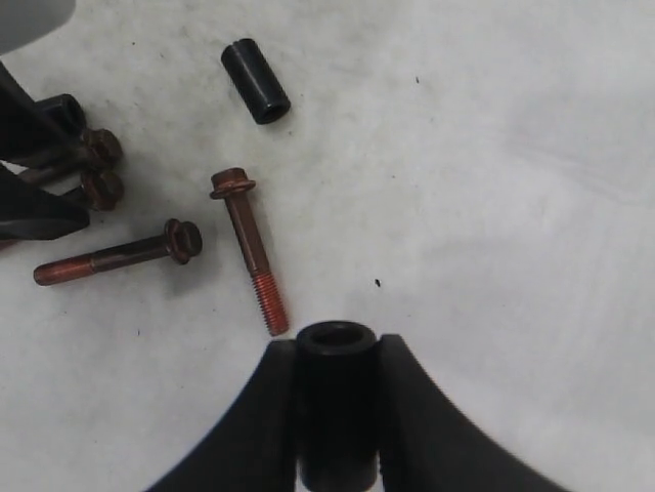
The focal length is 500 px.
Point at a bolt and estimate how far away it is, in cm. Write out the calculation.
Location: (230, 183)
Edge pixels: (224, 171), (284, 307)
Apparent size = √((284 − 224)² + (307 − 171)²) = 149 px
True size ≈ 6.2 cm
Distance = focal length × true size ÷ apparent size = 500 × 6.2 ÷ 149 = 20.8 cm
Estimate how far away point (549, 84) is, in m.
0.21
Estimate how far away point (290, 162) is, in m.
0.22
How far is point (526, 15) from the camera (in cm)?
21.3
